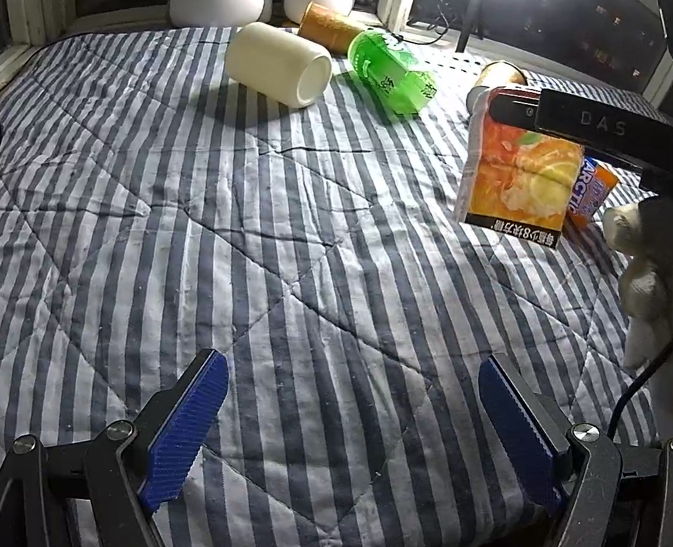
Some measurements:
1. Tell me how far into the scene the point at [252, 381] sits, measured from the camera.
~0.199 metres
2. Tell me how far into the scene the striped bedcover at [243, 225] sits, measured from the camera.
~0.261 metres
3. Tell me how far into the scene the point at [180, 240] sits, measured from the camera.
~0.244 metres
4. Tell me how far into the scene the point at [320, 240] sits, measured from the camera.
~0.266 metres
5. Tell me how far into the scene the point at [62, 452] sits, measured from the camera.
~0.065 metres
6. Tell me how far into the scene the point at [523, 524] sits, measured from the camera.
~0.170 metres
